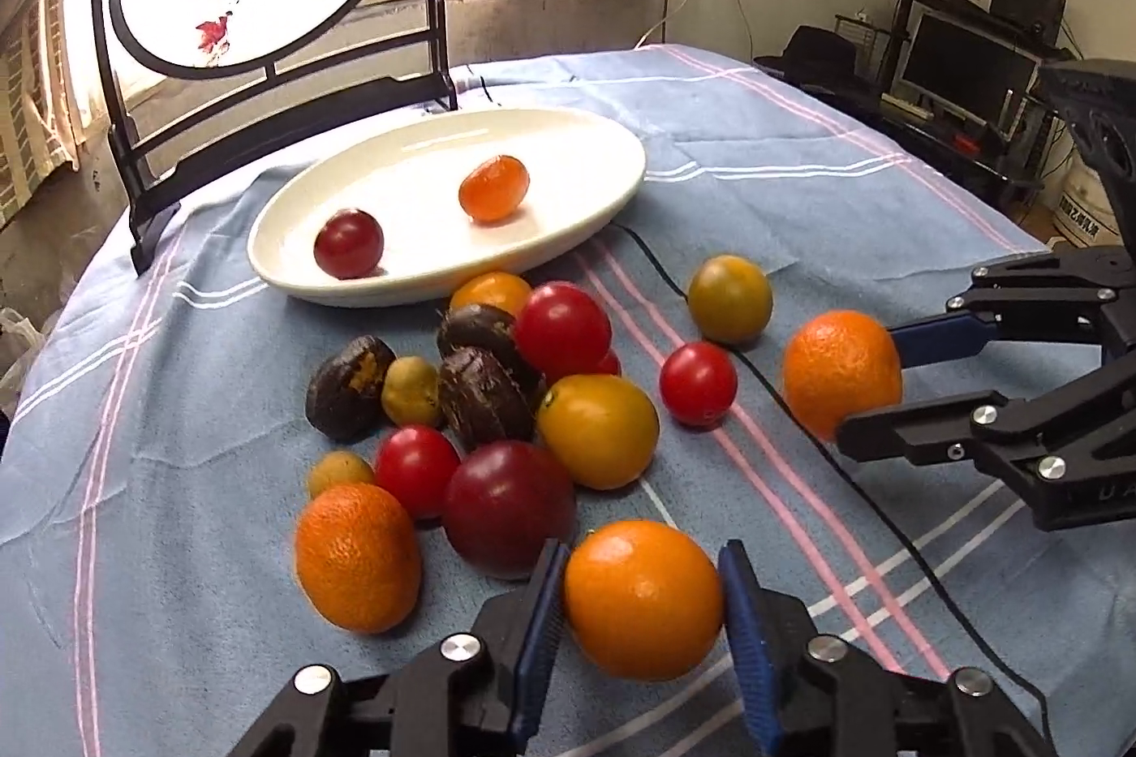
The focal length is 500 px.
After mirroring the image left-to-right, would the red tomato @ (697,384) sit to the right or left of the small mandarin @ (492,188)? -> left
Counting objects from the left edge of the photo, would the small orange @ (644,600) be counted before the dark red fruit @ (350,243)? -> no
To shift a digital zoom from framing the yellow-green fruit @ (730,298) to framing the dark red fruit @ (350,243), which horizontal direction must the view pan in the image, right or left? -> left
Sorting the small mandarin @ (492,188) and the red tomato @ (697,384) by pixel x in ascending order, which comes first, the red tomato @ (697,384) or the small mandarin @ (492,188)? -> the small mandarin
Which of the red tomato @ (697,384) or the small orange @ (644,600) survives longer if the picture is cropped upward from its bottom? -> the red tomato
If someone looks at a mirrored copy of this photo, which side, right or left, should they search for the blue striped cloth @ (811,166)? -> left
